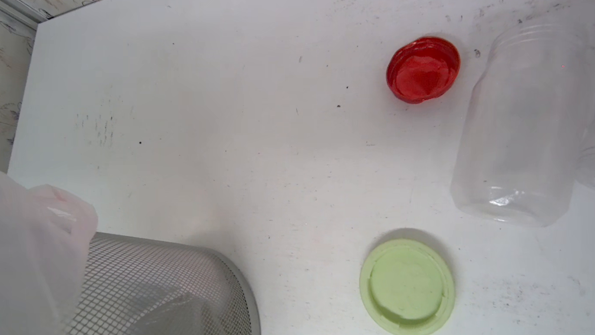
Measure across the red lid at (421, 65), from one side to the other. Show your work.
True size ≈ 6.2 cm
Edges: (410, 43), (437, 97)
Apparent size = √((437 − 410)² + (97 − 43)²) = 60 px
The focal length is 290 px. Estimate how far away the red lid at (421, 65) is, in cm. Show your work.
Depth = focal length × true size / apparent size = 290 × 6.2 / 60 = 30.0 cm
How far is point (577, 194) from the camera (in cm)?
23.2
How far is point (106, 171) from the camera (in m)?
0.461
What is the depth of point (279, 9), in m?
0.378
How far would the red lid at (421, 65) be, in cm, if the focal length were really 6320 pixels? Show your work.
Depth = focal length × true size / apparent size = 6320 × 6.2 / 60 = 653.1 cm
